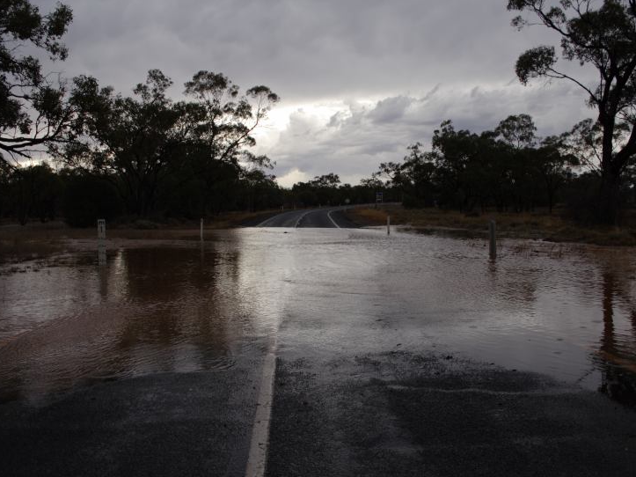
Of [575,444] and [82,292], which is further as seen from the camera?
[82,292]

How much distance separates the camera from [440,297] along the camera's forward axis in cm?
963

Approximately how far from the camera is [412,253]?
18138 mm

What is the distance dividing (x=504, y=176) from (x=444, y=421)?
244 feet

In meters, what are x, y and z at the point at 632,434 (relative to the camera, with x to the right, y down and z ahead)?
(2.25, 1.40, 3.86)

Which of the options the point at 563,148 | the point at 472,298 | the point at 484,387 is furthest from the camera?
the point at 563,148

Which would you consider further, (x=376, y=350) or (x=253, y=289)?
(x=253, y=289)

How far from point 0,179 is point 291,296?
63045mm

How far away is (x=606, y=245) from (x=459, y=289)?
1456 cm

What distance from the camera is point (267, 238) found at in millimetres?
28154

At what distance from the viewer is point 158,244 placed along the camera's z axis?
77.8ft

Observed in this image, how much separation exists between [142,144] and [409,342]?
42043mm

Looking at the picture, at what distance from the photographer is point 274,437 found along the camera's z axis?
3801 millimetres

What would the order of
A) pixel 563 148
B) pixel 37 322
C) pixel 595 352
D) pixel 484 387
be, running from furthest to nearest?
pixel 563 148
pixel 37 322
pixel 595 352
pixel 484 387

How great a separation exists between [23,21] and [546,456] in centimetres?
1980

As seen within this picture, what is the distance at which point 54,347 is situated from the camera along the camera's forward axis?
634 centimetres

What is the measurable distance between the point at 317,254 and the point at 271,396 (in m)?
13.4

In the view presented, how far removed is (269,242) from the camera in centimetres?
2460

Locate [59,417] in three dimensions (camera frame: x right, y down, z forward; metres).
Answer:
(-2.03, 1.41, 4.21)

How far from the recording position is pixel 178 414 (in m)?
4.23

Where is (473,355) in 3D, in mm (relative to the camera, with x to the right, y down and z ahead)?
(1703, 1284, 5891)

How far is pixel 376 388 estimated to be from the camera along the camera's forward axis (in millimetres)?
4820

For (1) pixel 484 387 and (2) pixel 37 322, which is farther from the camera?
(2) pixel 37 322
